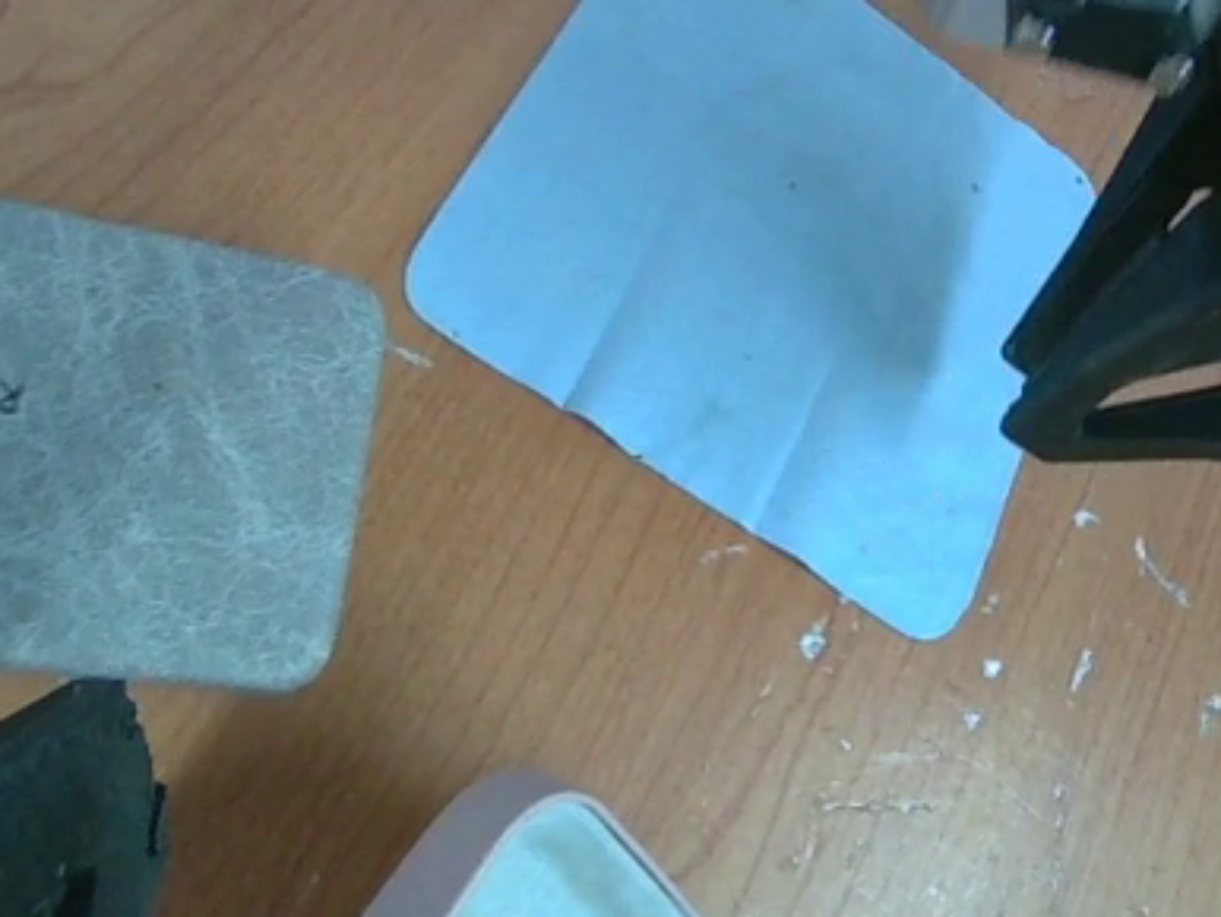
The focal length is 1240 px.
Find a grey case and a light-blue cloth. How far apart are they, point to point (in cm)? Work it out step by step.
Grey case: at (4, 431), depth ≈ 17.0 cm
Light-blue cloth: at (744, 232), depth ≈ 27.5 cm
Difference across the image ≈ 11.2 cm
Depth difference = 27.5 - 17.0 = 10.5 cm
Total distance = sqrt(difference across the image^2 + depth difference^2) = sqrt(11.2^2 + 10.5^2) = 15.4 cm
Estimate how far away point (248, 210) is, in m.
0.23
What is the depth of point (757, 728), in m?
0.24
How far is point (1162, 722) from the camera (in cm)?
28.0
